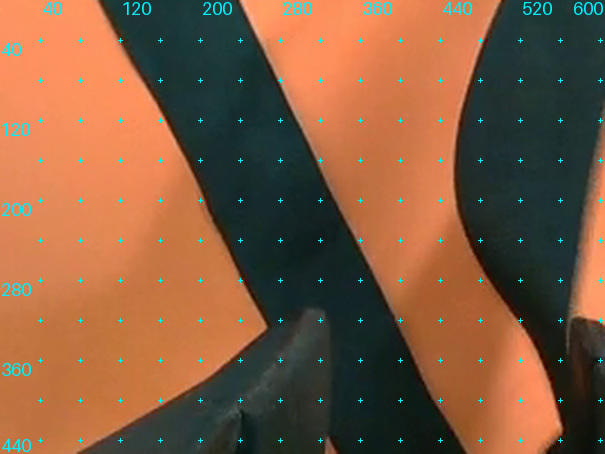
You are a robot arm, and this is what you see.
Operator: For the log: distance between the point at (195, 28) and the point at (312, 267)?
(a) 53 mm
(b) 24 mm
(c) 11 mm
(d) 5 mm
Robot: a
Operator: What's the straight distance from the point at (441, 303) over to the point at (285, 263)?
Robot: 35 mm
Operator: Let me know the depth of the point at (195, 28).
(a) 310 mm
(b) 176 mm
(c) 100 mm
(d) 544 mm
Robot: b
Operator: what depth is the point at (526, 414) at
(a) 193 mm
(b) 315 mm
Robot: a
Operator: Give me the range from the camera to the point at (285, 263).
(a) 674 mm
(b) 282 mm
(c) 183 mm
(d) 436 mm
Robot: c
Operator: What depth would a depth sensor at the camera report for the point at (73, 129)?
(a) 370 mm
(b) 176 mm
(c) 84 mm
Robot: b
